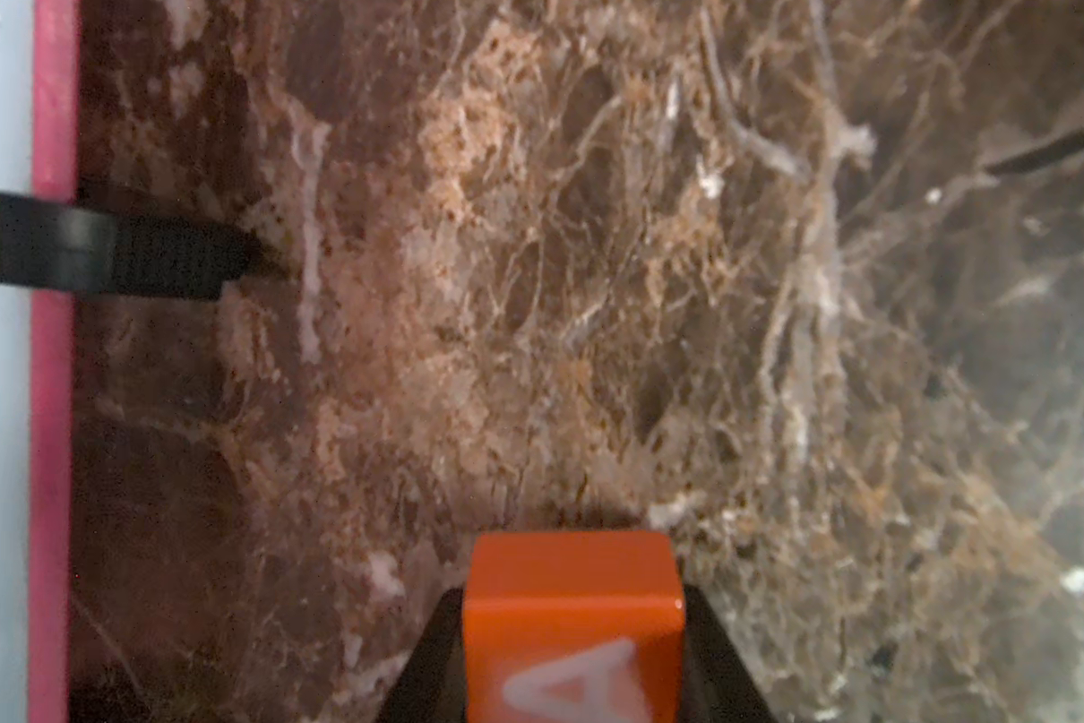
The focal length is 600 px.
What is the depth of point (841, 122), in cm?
8.5
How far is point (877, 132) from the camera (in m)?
0.084
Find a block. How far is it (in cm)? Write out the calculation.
Pixel: (573, 598)
Opposite edges: (464, 656), (682, 654)
Size in the image = sqrt((682 - 464)^2 + (656 - 654)^2) = 218 px
Actual size: about 3.0 cm
Distance = focal length * actual size / size in the image = 600 * 3.0 / 218 = 8.3 cm
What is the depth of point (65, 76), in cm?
10.1
